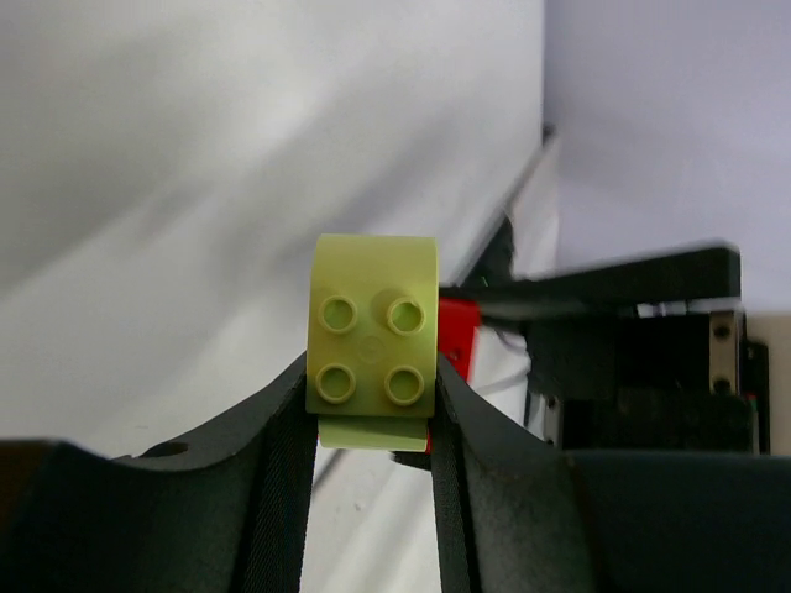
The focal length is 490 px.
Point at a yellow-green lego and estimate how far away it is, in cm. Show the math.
Location: (372, 326)
Endpoints: (368, 415), (378, 236)
Size in pixels = √((378 - 368)² + (415 - 236)²) = 179 px
Actual size ≈ 4.3 cm
Depth = focal length · actual size / size in pixels = 490 · 4.3 / 179 = 11.8 cm
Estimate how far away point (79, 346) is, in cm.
18.2
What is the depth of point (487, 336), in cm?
62.8
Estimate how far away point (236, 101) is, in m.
0.214
